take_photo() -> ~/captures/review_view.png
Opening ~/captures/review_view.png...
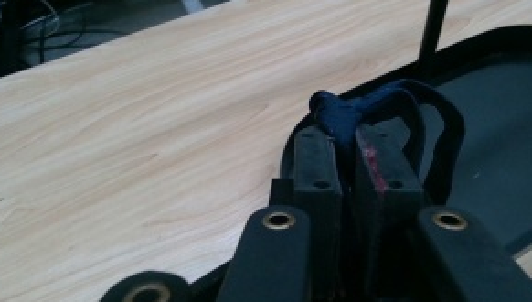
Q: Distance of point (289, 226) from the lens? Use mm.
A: The depth is 70 mm.
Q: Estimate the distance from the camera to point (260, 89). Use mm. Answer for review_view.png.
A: Roughly 351 mm.
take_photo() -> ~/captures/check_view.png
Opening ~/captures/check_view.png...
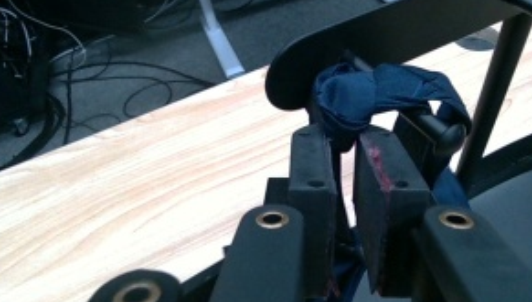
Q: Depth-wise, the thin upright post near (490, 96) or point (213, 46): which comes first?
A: The nearer one is the thin upright post near (490, 96).
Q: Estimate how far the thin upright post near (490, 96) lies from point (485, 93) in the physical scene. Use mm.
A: roughly 3 mm
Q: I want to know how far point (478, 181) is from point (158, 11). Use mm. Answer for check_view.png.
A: Roughly 1714 mm in a straight line.
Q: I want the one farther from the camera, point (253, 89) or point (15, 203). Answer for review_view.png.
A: It's point (253, 89).
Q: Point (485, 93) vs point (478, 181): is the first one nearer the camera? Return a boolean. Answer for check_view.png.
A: True
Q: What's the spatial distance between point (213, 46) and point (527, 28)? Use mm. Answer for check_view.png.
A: About 1470 mm, straight-line.
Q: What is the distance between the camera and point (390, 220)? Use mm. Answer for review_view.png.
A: Its depth is about 76 mm.
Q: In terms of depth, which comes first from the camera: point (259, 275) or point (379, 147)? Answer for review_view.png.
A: Point (259, 275).
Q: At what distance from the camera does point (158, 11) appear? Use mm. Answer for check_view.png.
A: Depth: 1748 mm.
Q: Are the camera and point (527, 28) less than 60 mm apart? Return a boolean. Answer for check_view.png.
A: False
